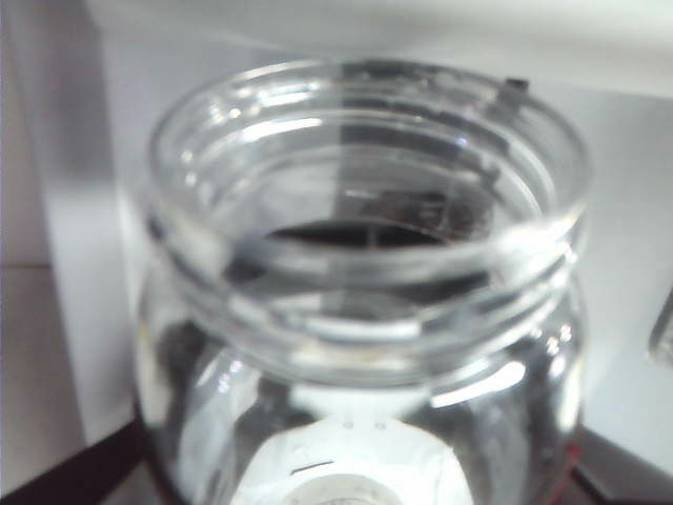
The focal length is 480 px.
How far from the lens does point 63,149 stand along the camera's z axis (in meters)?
0.327

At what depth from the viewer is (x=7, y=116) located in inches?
12.53

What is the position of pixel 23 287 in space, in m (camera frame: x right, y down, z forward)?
(-0.249, 0.026, 0.371)

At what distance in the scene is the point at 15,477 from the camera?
250mm

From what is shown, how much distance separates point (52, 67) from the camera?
299 mm

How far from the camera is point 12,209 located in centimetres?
35.9

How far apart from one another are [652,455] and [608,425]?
23 mm

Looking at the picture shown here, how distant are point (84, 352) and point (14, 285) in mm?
105

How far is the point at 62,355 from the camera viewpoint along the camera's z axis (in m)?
0.322

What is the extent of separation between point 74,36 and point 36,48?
0.104ft

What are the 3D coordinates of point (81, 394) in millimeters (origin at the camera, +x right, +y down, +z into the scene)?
(-163, 87, 297)

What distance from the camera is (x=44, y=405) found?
0.946ft

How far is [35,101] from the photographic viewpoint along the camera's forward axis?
312 mm

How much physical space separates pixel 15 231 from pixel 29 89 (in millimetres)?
120

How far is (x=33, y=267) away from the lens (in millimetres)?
390

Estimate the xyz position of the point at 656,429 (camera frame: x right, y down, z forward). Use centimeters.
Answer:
(14.1, 8.0, 21.7)

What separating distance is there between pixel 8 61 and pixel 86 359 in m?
0.196

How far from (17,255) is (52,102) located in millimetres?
140
